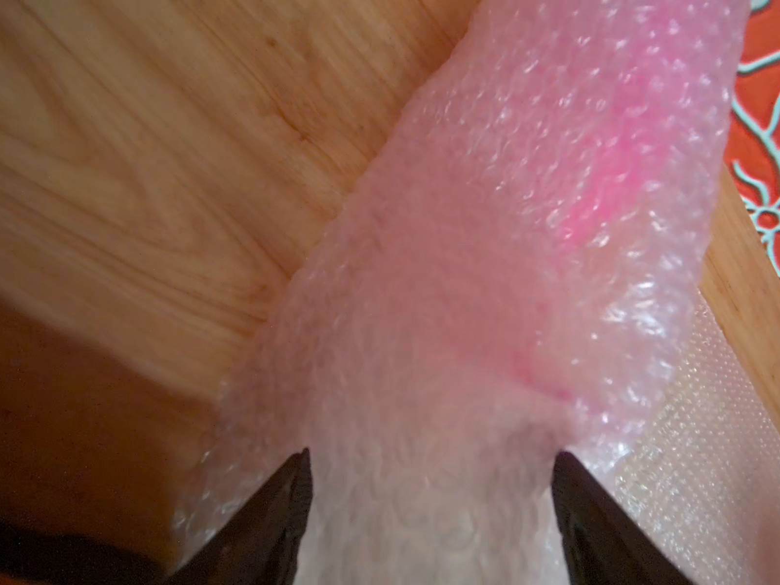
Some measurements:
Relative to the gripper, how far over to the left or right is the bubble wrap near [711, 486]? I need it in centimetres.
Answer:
About 22.1 cm right.
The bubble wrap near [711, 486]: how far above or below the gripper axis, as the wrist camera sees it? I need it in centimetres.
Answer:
The bubble wrap near [711, 486] is 16.2 cm down.
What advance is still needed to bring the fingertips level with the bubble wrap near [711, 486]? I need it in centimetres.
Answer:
10.0 cm forward.
